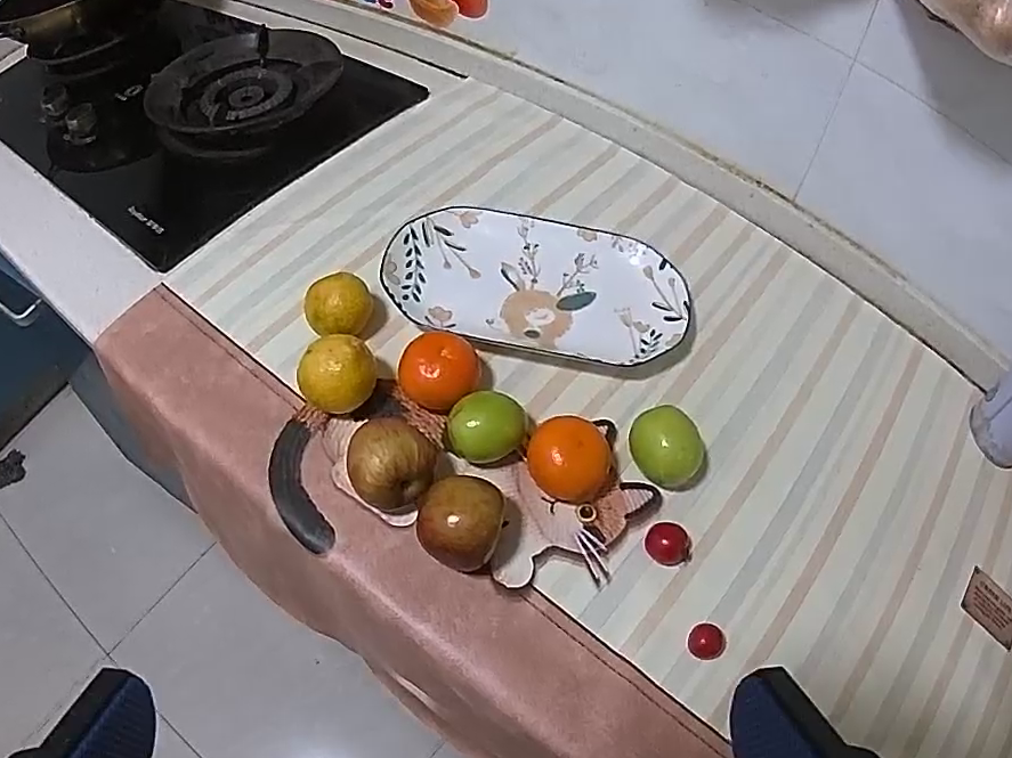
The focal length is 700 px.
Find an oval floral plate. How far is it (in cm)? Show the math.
Location: (495, 277)
Edges: (383, 255), (690, 314)
Apparent size = sqrt((690 - 383)**2 + (314 - 255)**2) = 313 px
Real size ~ 28.3 cm
Distance = focal length * real size / apparent size = 700 * 28.3 / 313 = 63.3 cm
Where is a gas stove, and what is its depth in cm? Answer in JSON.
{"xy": [71, 112], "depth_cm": 73.4}
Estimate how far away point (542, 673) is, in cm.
47.2
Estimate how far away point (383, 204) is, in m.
0.685
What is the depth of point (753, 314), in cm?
62.1
